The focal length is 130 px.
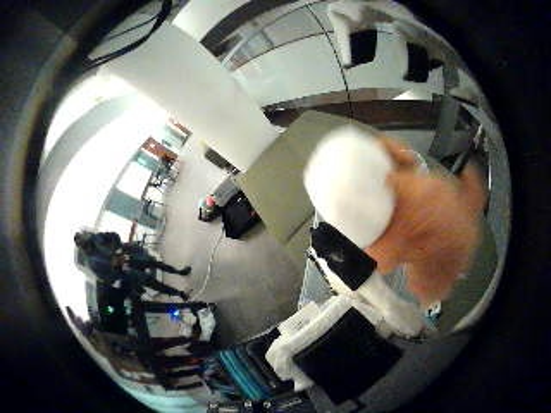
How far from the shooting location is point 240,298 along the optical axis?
1006 millimetres

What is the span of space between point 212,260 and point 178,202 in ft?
8.024

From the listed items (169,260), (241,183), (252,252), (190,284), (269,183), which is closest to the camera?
(269,183)

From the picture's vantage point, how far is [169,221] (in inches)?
111.89

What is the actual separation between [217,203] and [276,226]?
3.645 feet

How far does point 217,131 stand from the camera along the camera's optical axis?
802 millimetres

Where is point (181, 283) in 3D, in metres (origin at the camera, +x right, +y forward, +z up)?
(-1.493, 1.576, -1.305)

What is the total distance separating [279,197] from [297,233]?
0.212m

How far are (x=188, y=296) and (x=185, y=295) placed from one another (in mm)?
113

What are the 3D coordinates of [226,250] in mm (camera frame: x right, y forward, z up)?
(-521, 1323, -525)

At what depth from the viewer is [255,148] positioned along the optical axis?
1.053 meters

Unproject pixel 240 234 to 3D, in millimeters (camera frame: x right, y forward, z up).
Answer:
(-340, 1265, -326)

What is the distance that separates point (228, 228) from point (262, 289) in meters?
0.712

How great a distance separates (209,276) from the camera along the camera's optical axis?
1.321 meters

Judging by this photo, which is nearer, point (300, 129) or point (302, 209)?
point (302, 209)

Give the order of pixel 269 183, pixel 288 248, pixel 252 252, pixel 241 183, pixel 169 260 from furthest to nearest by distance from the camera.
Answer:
pixel 169 260 → pixel 252 252 → pixel 241 183 → pixel 269 183 → pixel 288 248

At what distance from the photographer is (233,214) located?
1429 mm

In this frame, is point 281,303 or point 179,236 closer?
point 281,303

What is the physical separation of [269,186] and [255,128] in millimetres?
559

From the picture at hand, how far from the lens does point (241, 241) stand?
49.49 inches

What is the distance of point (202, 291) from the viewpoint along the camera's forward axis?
50.44 inches

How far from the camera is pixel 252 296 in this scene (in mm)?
962

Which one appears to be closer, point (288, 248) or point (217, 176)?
point (288, 248)
